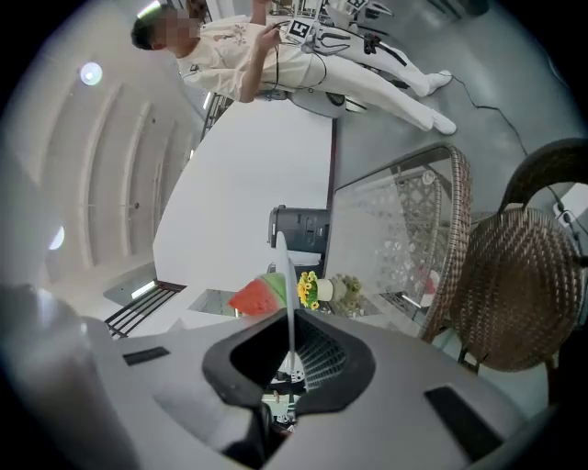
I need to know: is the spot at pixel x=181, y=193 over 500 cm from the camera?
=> no
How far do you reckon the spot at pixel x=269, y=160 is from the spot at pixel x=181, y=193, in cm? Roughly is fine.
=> about 173 cm
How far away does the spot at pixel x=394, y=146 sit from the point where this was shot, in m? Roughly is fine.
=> about 0.99 m
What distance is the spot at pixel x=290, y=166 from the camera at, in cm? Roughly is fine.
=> about 223 cm
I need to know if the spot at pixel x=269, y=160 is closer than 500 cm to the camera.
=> yes
